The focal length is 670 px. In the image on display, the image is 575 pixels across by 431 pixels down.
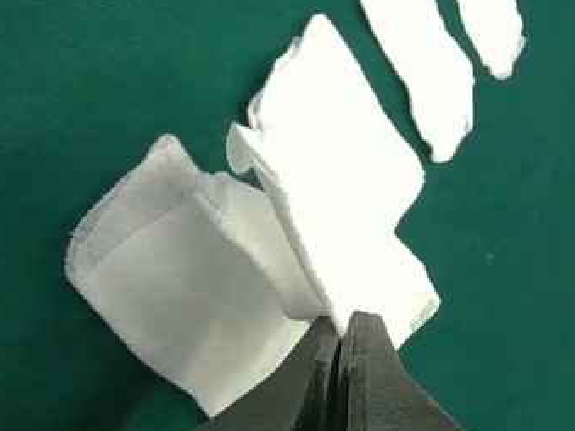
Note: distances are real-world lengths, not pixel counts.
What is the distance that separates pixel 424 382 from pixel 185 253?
0.374 feet

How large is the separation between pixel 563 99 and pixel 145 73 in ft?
0.858

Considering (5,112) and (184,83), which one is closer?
(5,112)

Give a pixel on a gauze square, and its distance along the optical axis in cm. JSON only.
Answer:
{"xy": [185, 280], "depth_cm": 16.5}

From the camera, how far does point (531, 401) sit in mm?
298

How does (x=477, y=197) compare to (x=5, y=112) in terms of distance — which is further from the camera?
(x=477, y=197)

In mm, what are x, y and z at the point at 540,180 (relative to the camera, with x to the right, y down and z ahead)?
(126, -18, 319)

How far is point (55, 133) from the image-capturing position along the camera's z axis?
14.7cm

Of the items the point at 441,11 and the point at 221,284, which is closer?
the point at 221,284

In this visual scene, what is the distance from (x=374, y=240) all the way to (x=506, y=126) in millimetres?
183

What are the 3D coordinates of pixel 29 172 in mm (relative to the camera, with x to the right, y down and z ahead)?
(-51, -9, 143)

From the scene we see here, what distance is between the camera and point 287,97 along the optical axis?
7.48 inches

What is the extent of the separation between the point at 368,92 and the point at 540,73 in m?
0.154

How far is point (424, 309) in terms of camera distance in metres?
0.155

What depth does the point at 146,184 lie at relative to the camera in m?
0.161

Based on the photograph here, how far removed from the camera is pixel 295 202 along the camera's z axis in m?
0.120

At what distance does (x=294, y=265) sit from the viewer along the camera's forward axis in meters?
0.130

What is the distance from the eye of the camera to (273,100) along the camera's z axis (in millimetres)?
186
